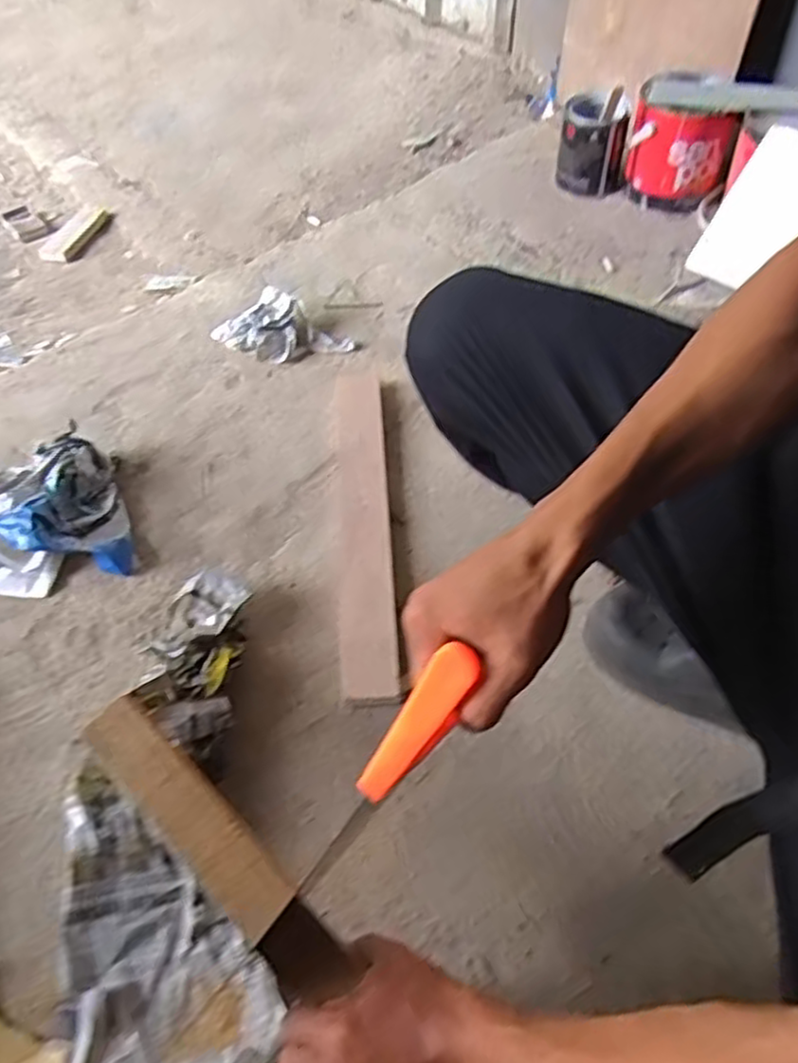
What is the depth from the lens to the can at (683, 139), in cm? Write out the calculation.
Edges: (683, 71), (683, 212)
Actual span parallel to the image plane ≈ 23.2 cm
Span in pixels = 212 − 71 = 141 px
Focal length ≈ 720 px
Depth = focal length × actual span / span in pixels = 720 × 23.2 / 141 = 118.5 cm
